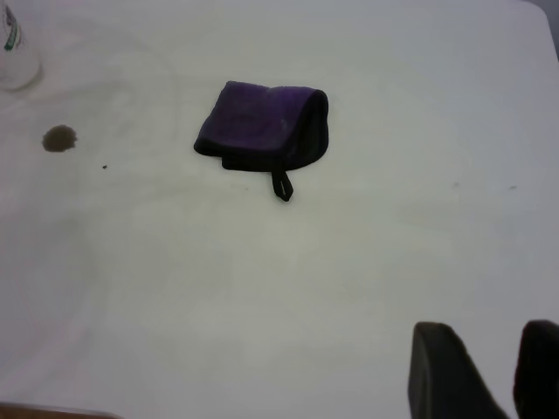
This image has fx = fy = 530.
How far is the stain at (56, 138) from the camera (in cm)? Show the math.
Real span: about 3.6 cm
Edges: (43, 138), (76, 138)
Span in the image = 76 - 43 = 33 px
Distance = focal length * real span / span in the image = 530 * 3.6 / 33 = 57.8 cm
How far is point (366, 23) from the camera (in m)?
0.673
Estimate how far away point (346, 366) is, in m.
0.460
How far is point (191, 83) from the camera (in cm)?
62.5
